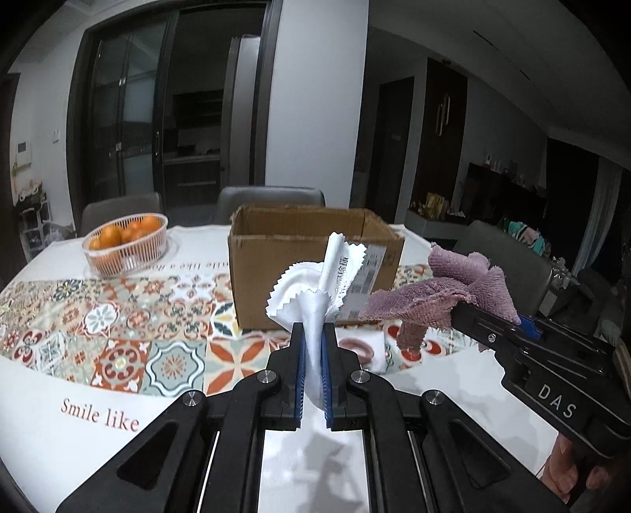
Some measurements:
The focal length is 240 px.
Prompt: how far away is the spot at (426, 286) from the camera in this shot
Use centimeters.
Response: 14.6 cm

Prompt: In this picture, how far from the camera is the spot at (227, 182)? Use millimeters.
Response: 1610 mm

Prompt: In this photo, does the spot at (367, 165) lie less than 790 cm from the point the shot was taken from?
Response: Yes

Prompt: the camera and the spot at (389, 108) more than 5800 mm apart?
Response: No

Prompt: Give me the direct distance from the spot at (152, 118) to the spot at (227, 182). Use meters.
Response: 0.759 m

